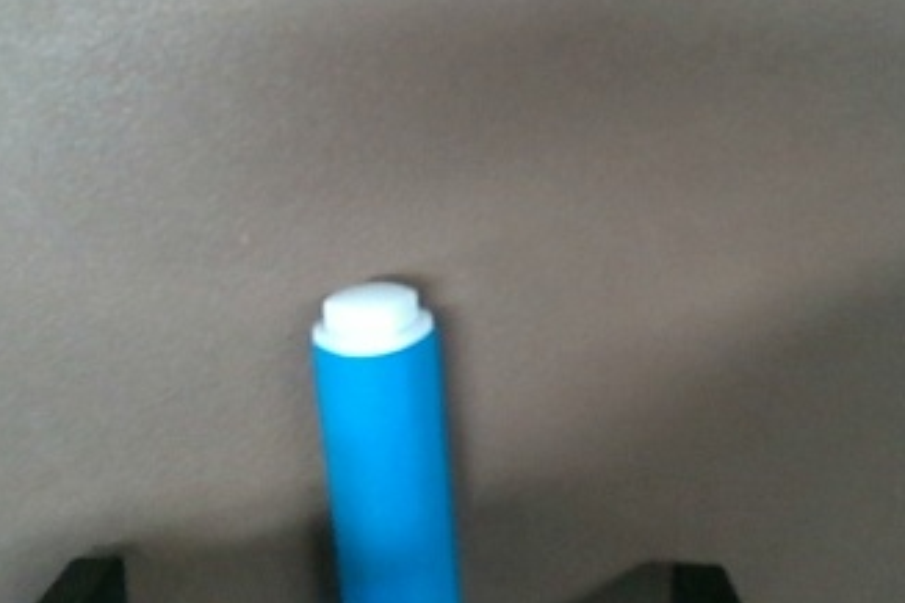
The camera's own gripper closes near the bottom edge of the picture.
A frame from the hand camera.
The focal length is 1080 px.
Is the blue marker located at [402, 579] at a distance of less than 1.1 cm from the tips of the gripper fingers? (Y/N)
N

